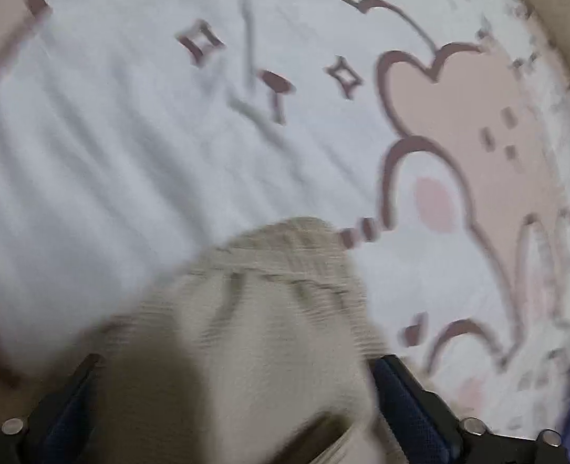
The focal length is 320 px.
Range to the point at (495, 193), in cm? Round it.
25 centimetres, roughly.

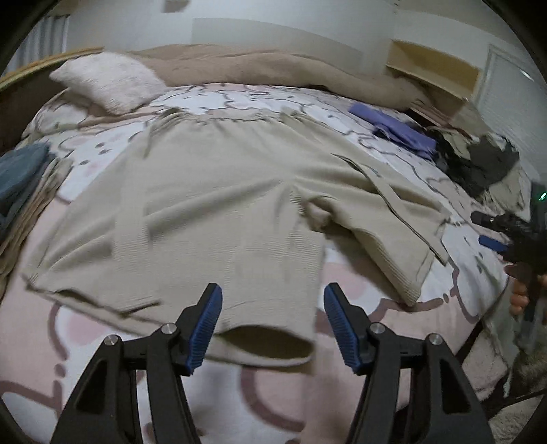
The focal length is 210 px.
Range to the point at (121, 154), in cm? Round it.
27 centimetres, roughly.

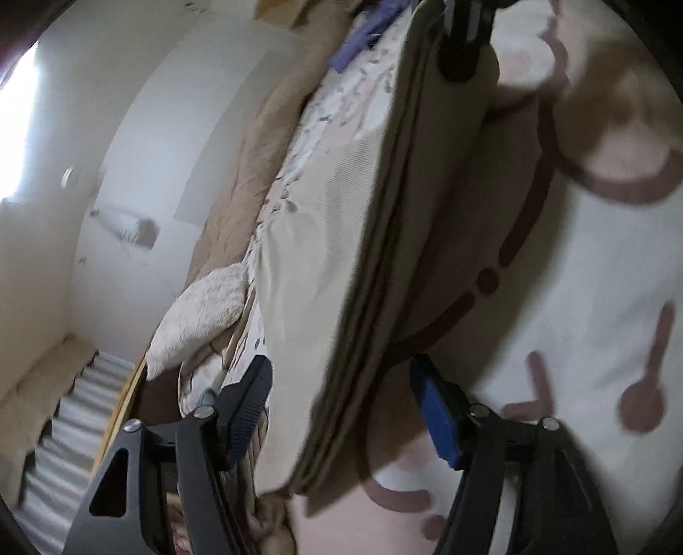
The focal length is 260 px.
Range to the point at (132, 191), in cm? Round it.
97 centimetres, roughly.

